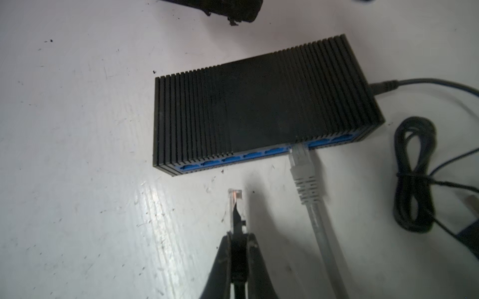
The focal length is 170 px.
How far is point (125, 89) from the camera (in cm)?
16.3
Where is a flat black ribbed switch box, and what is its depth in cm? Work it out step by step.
Position in the image: (258, 104)
Opposite edges: (262, 54), (281, 154)
Size in pixels = sqrt((281 - 262)^2 + (154 - 54)^2) = 102 px
Real size ≈ 6.8 cm
Depth = focal length * real size / size in pixels = 170 * 6.8 / 102 = 11.3 cm
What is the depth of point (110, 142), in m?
0.146
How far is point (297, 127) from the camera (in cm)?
10.1
